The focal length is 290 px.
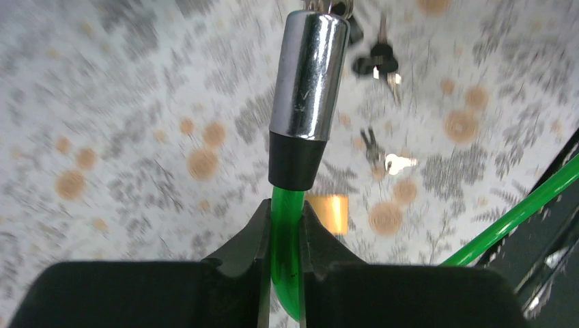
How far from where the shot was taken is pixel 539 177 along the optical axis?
0.347 meters

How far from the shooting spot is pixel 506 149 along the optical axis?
1.159ft

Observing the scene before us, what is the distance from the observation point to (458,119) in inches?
14.19

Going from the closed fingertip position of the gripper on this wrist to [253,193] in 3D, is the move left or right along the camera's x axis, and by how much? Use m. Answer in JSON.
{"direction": "left", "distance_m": 0.044}

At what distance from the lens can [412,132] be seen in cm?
36.3

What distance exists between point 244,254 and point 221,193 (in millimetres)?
302

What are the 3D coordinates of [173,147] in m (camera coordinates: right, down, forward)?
(-0.154, -0.026, 0.382)

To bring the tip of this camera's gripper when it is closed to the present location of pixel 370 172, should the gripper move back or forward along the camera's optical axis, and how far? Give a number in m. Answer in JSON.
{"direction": "forward", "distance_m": 0.212}

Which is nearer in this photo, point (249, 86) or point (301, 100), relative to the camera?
point (301, 100)

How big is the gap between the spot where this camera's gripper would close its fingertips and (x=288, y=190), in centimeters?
4.5

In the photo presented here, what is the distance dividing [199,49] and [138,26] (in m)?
0.096

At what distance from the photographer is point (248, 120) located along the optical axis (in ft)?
1.242

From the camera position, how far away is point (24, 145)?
1.303 ft

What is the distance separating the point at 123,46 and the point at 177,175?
7.83 inches

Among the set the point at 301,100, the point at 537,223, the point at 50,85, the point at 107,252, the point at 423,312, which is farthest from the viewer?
the point at 50,85

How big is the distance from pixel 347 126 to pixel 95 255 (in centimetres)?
36.4

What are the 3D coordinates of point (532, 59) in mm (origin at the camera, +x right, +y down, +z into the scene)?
(300, -134, 361)

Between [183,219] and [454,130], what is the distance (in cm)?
35.7

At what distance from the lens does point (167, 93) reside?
0.390 meters

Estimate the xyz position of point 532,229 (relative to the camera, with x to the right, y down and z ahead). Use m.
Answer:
(0.284, 0.073, 0.342)

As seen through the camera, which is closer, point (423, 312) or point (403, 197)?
point (423, 312)

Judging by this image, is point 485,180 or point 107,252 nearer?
point 485,180

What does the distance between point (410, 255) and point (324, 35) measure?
1.070 ft

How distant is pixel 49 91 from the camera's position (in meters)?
0.402

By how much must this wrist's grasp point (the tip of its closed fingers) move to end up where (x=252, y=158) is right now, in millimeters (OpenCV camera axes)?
(-47, -29, 224)

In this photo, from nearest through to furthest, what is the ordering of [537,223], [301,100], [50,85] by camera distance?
[301,100] → [537,223] → [50,85]

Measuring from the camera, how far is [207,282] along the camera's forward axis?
0.129 ft
